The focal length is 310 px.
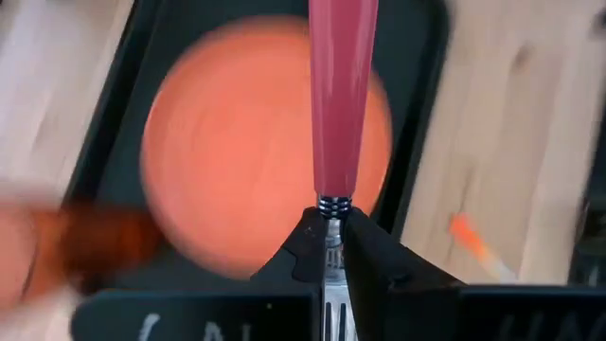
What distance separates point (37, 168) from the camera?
0.359 meters

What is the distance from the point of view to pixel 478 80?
0.332 meters

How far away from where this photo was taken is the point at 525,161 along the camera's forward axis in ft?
1.039

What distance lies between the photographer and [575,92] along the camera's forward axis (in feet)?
1.055

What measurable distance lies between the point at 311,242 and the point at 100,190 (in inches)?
14.18

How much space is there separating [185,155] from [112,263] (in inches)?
4.93

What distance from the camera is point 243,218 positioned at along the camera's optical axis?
1.055ft

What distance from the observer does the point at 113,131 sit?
356 mm

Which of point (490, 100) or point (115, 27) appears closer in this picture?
point (490, 100)

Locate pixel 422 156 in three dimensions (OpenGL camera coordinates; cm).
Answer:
(12.5, 1.8, -32.6)

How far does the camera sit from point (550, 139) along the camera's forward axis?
318 mm

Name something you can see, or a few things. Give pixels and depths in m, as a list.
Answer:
- fork (342, 104): 0.082 m

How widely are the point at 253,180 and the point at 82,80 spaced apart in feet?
0.841

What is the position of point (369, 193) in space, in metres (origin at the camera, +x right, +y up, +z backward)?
(0.064, -0.020, -0.304)

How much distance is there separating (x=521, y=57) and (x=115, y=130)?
0.466 meters

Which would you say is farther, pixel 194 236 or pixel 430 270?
pixel 194 236

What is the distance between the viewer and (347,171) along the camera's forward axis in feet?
0.299
